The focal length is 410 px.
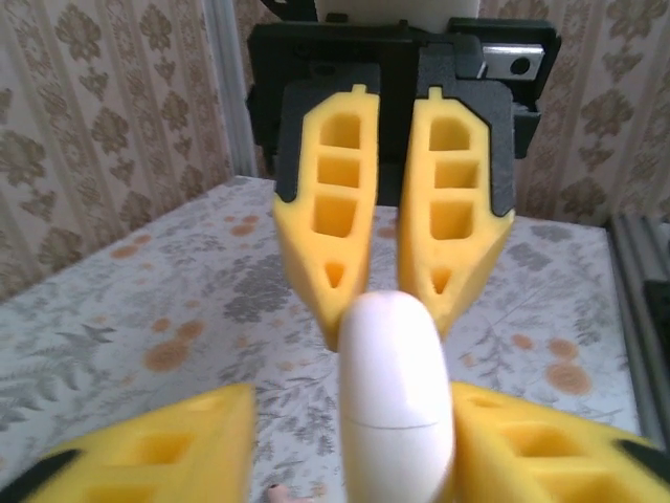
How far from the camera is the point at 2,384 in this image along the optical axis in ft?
1.322

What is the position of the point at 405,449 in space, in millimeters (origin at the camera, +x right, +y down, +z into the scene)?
(11, 32, 65)

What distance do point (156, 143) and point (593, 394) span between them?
0.728 meters

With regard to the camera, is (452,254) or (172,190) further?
(172,190)

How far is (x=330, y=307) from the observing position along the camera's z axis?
0.093 metres

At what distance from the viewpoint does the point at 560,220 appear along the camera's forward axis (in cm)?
70.9

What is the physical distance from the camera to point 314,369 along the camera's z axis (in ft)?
1.330

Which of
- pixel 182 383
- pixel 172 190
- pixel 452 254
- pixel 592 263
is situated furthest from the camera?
pixel 172 190

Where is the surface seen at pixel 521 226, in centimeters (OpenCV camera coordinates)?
(29.0, -4.0, 64.3)

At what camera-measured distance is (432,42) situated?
0.119 metres

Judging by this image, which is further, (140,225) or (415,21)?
(140,225)

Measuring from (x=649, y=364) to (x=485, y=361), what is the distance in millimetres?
159

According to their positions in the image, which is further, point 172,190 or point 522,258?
point 172,190

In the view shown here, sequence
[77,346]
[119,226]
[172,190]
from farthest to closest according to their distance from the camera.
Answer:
1. [172,190]
2. [119,226]
3. [77,346]

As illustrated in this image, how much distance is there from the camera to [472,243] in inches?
3.81

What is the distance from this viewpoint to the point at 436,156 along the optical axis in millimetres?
104

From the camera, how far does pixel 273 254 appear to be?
60.1 cm

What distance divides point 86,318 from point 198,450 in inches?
20.15

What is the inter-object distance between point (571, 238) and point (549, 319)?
0.699ft

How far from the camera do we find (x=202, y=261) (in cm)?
59.1

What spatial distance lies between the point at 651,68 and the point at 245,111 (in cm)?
70.2

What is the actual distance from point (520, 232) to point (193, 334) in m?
0.494

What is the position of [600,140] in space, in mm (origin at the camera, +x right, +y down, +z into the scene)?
(406, -172, 626)
